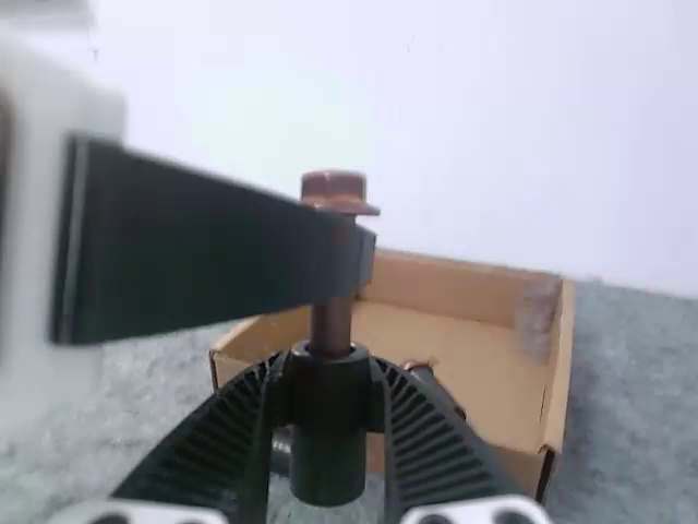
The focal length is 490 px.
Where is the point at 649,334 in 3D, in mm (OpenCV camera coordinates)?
(188, 47, 321)

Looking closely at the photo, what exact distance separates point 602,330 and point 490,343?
0.085m

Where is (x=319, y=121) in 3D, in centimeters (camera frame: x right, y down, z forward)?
(-3.7, -13.0, 45.2)

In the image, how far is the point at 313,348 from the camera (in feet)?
0.357

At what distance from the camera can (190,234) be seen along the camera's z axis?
61 mm

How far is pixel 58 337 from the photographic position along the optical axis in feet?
0.178

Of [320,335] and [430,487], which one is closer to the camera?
[430,487]

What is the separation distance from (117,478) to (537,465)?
164 mm

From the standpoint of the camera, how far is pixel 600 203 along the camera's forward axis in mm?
382

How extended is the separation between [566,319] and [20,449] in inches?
10.14

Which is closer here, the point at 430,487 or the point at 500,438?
the point at 430,487

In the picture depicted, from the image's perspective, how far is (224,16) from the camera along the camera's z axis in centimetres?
45.3

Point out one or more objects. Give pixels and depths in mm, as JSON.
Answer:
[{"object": "black sleeve", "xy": [327, 431], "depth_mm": 104}]

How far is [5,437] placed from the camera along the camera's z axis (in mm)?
221

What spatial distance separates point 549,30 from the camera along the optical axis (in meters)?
0.354

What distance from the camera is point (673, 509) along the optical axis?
0.190 meters

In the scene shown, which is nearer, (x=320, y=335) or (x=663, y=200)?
(x=320, y=335)

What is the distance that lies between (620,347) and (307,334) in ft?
0.633
